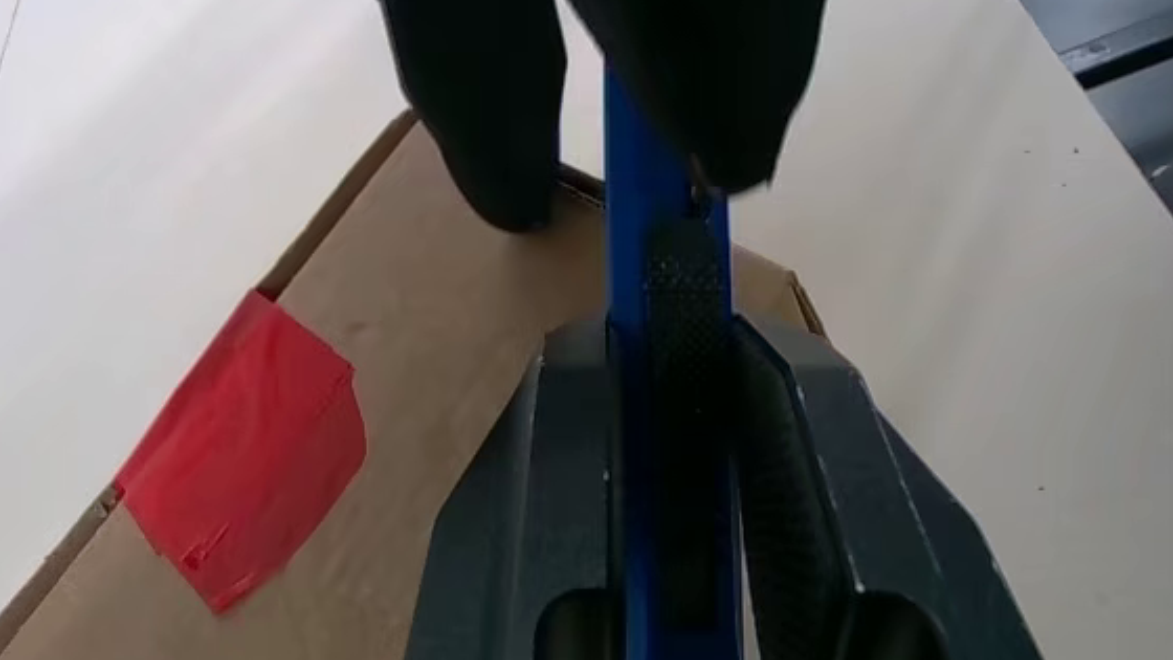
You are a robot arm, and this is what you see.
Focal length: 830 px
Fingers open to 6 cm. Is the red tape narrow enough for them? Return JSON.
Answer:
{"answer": true}
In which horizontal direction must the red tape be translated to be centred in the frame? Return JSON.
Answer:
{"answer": "right"}
